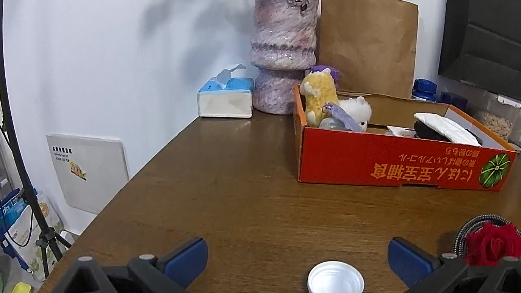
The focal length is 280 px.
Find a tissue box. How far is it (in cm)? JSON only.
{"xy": [216, 101], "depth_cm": 49.4}
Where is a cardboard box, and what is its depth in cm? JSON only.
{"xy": [372, 157], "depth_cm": 31.7}
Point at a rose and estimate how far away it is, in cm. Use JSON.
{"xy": [492, 242], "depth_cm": 18.3}
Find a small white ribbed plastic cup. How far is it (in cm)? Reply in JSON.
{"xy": [334, 284], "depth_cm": 18.8}
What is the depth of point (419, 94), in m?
0.555
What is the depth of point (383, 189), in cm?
33.8
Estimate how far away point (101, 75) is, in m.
0.643
